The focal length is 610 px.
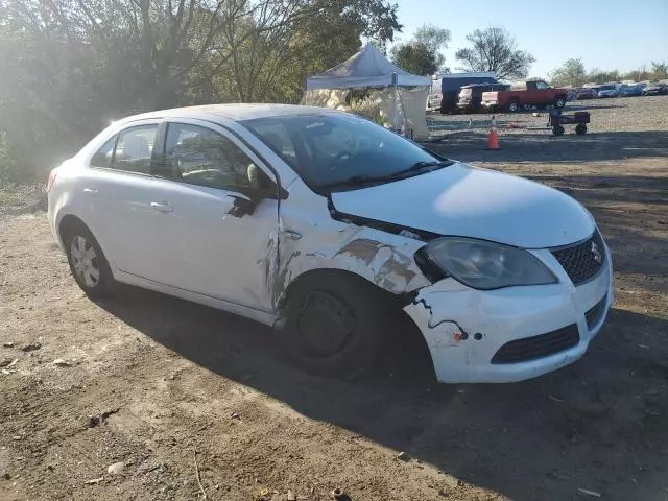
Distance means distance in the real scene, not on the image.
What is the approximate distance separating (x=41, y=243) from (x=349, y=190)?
552cm

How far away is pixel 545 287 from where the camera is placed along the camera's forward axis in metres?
3.09

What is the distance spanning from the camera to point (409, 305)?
124 inches

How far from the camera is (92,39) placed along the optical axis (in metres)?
16.6

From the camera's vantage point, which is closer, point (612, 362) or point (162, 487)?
point (162, 487)

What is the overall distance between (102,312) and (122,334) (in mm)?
580

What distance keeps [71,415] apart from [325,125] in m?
2.50

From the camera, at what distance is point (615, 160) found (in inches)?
531

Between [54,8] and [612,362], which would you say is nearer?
[612,362]

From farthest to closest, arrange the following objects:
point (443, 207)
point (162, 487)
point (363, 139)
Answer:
1. point (363, 139)
2. point (443, 207)
3. point (162, 487)

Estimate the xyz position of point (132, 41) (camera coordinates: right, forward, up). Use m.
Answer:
(-5.61, 16.83, 5.82)

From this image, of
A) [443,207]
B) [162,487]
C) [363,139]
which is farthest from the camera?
[363,139]

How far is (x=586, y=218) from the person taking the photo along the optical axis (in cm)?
371

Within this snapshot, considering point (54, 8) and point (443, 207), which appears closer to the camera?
point (443, 207)

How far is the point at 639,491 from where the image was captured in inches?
102

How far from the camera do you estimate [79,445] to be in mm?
3133

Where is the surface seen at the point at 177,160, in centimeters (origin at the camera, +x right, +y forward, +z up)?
(-111, 429, 64)

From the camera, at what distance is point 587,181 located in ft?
34.8

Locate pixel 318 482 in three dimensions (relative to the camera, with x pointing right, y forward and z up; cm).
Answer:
(-7, 275, -106)

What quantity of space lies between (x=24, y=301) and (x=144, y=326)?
1.49 metres

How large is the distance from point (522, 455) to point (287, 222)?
1788mm

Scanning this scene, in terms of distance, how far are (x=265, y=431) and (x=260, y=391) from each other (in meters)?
0.44

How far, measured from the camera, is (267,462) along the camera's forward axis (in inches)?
115
